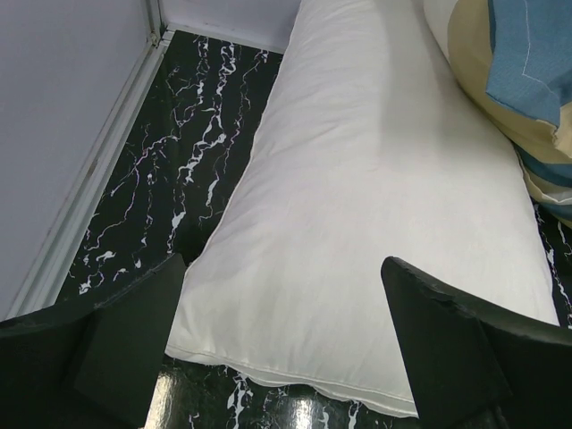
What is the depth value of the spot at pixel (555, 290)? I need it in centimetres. 54.5 centimetres.
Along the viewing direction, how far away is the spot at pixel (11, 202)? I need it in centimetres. 40.1 centimetres.
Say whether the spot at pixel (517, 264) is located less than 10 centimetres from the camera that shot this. No.
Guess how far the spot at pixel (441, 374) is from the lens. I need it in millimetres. 95 millimetres.
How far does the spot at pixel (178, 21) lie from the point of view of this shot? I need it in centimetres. 69.5 centimetres.
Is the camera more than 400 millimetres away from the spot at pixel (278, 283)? No.
